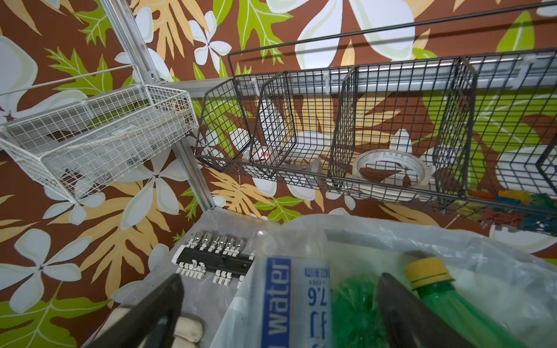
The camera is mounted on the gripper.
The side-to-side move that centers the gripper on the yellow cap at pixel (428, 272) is 12.0 centimeters to the right.
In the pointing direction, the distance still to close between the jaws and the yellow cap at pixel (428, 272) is 4.2 centimeters.
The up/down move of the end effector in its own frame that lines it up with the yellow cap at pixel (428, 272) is 4.7 centimeters down.
